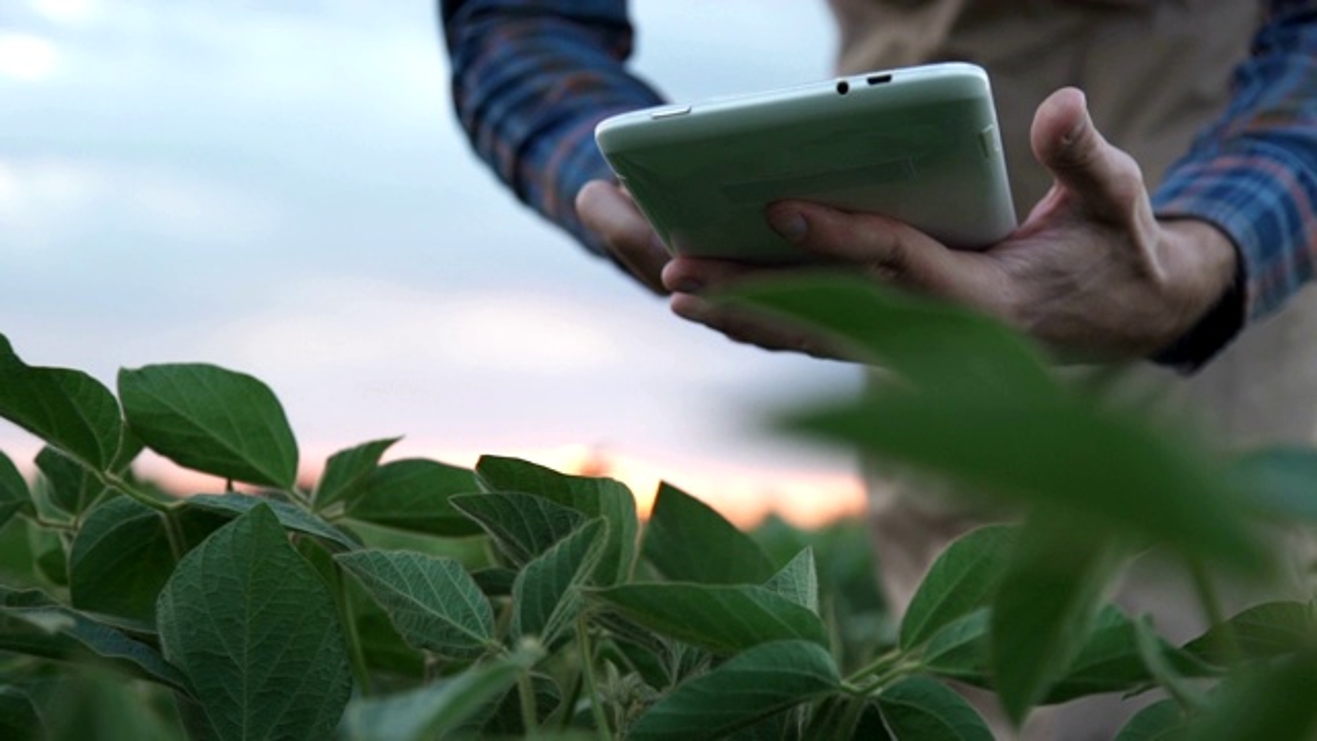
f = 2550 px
Question: What's the distance to the soybean leaf @ (1056, 464) from the camera position?
a: 0.047 meters b: 0.209 meters c: 0.099 meters d: 0.442 meters
Answer: d

